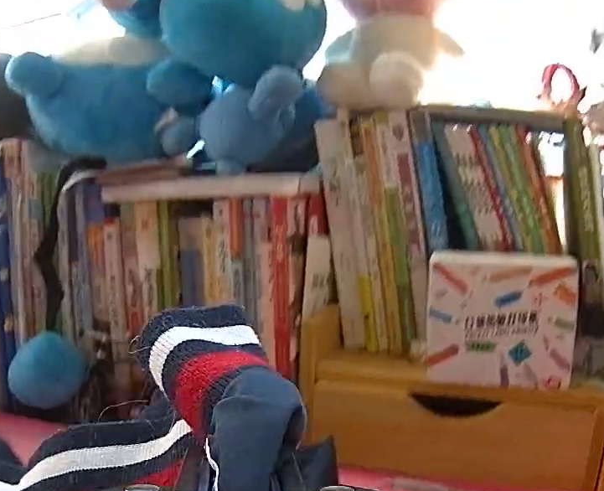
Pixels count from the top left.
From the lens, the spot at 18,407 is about five hundred ninety-six millimetres away.
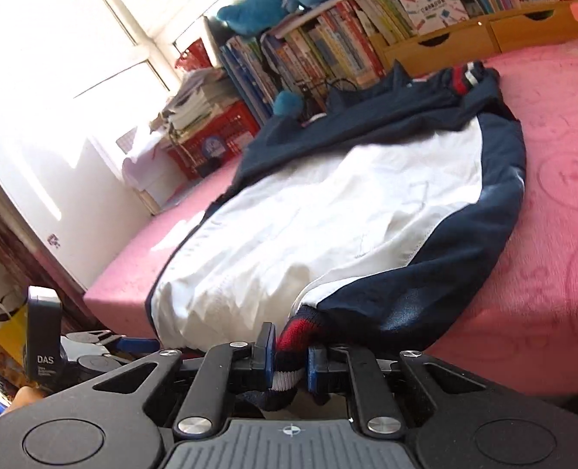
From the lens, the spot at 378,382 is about seventy millimetres away.
